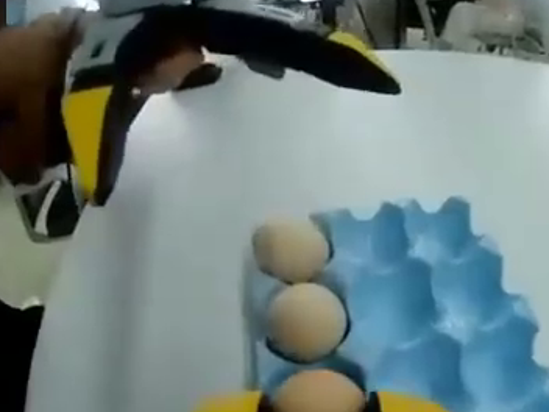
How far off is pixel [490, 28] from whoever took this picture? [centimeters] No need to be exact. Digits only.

143

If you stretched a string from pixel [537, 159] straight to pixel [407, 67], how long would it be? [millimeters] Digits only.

271

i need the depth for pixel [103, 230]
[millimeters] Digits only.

289

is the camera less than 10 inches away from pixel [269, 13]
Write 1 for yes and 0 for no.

1

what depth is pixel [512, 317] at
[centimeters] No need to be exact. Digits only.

13

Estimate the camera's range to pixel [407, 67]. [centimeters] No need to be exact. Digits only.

46

